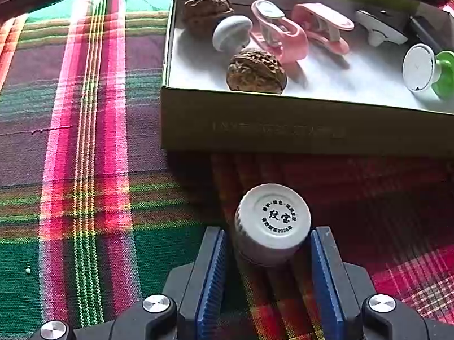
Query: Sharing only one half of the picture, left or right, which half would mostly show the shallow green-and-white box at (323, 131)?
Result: Right
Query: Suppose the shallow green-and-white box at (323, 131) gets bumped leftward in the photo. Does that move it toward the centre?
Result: Yes
